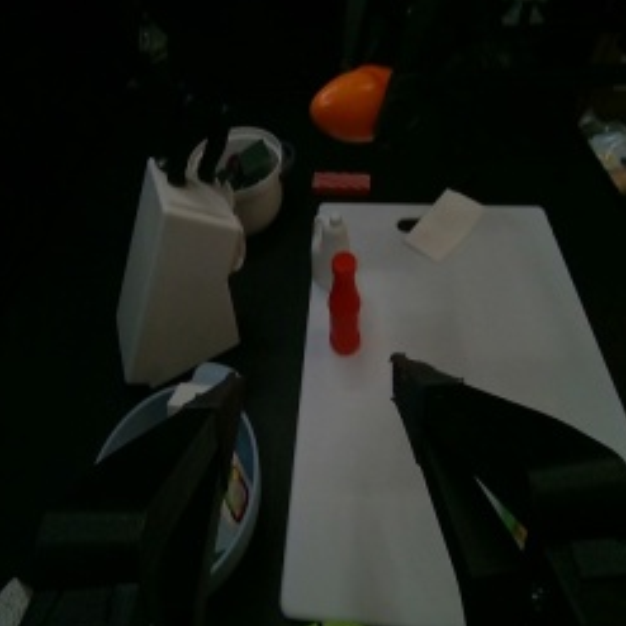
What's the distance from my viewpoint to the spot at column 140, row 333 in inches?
13.5 in

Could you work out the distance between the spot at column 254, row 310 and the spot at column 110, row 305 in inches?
6.5 in

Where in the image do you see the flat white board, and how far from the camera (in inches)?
column 480, row 351, 14.3 in

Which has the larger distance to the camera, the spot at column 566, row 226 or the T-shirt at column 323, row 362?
No T-shirt in view

